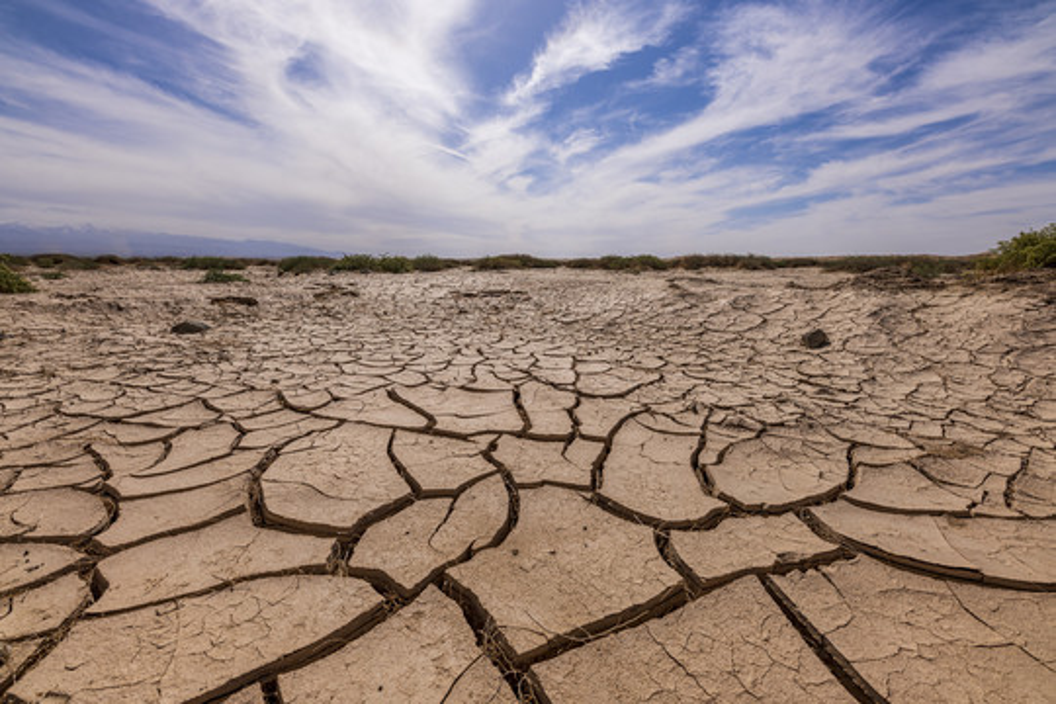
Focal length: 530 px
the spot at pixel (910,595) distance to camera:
65 cm
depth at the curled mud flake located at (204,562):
67 cm
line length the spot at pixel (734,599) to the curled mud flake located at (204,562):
66 cm
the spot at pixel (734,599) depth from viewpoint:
65 cm
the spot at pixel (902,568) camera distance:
67 cm
